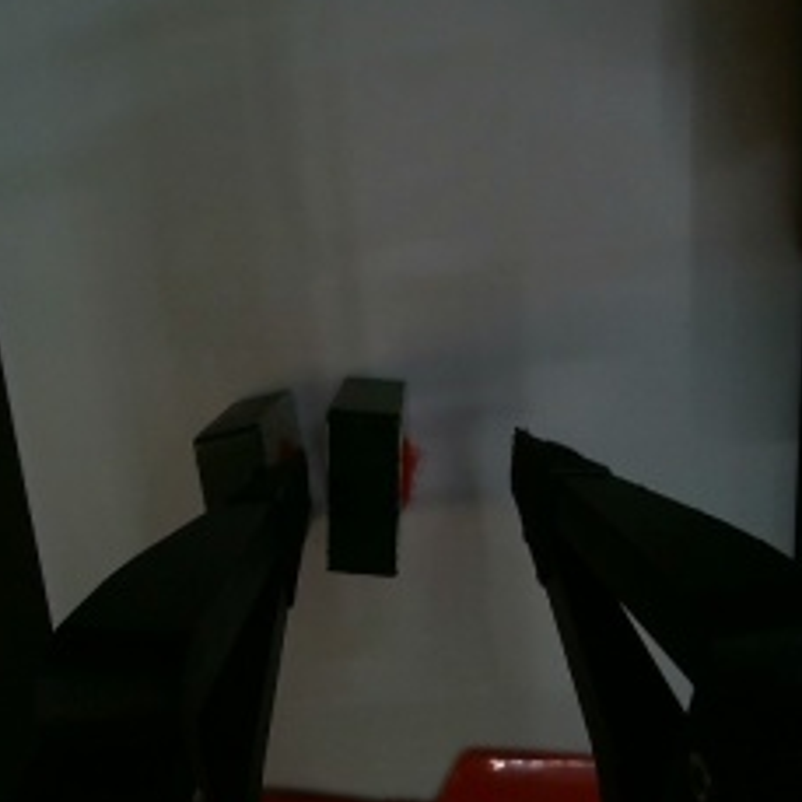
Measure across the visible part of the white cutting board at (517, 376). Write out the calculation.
True span ≈ 26.8 cm
Edges: (8, 376), (796, 376)
Span in pixels = 796 - 8 = 788 px
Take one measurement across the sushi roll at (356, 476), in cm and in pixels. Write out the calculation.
True span ≈ 2.0 cm
Edges: (332, 476), (402, 478)
Span in pixels = √((402 - 332)² + (478 - 476)²) = 70 px
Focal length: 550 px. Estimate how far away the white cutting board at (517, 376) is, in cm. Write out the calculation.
Distance = focal length · true span / span in pixels = 550 · 26.8 / 788 = 18.7 cm
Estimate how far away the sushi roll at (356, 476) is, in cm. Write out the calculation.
Distance = focal length · true span / span in pixels = 550 · 2.0 / 70 = 15.7 cm
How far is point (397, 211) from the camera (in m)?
0.175
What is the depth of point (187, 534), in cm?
9.9
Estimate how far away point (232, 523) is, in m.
0.102
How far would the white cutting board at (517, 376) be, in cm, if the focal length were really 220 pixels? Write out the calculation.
Distance = focal length · true span / span in pixels = 220 · 26.8 / 788 = 7.5 cm
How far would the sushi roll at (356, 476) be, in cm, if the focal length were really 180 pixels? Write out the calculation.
Distance = focal length · true span / span in pixels = 180 · 2.0 / 70 = 5.1 cm
